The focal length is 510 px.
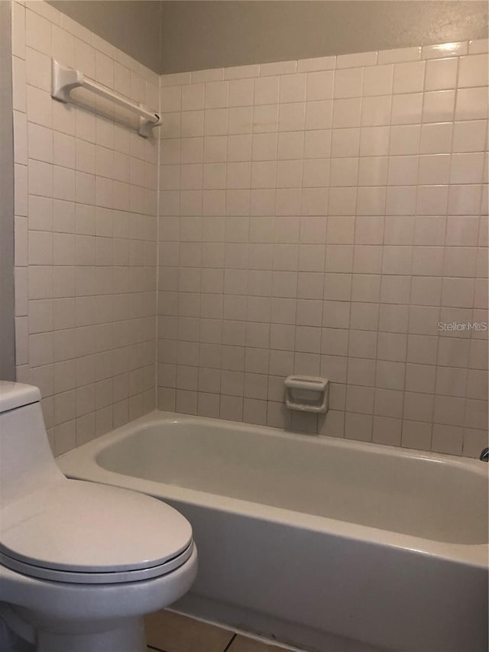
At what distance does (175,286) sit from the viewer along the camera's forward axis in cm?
244

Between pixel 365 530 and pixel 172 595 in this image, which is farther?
pixel 365 530

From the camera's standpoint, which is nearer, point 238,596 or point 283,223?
point 238,596

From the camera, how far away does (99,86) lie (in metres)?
1.82

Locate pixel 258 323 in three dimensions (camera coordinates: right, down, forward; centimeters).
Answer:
(6, -1, 231)

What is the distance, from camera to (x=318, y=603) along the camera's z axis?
1532 mm

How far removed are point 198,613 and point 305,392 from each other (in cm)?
94

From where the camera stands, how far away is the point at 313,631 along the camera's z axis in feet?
5.27

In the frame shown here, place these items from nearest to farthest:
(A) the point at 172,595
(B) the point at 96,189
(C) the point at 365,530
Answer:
(A) the point at 172,595
(C) the point at 365,530
(B) the point at 96,189

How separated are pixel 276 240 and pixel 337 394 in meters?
0.72

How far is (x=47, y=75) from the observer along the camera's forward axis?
1735mm

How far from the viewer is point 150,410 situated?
250cm

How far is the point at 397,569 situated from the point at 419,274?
3.65ft

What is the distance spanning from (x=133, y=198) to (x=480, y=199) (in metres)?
1.42

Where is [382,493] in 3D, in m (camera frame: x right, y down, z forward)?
(0.56, 0.68, 2.06)

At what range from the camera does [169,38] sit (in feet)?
7.67

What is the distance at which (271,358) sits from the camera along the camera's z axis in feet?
7.55

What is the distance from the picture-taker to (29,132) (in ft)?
5.53

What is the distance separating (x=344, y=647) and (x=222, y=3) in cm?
250

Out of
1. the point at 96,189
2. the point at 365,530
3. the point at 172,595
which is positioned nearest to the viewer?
the point at 172,595

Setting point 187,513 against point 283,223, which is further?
point 283,223

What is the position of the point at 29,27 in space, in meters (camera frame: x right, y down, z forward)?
(-0.70, -0.97, 1.65)

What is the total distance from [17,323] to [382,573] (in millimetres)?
1367
